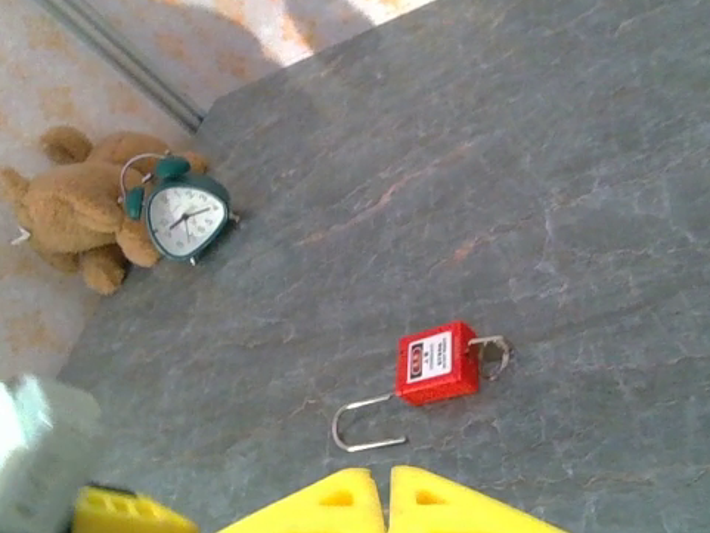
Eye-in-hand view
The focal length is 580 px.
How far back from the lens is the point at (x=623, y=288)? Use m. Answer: 0.30 m
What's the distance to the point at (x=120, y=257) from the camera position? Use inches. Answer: 29 in
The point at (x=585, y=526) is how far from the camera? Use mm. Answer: 249 mm
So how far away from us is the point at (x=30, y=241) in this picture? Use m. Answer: 0.68 m
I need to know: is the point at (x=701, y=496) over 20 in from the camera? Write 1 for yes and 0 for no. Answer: 0
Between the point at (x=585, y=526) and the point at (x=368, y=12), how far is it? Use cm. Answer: 60 cm
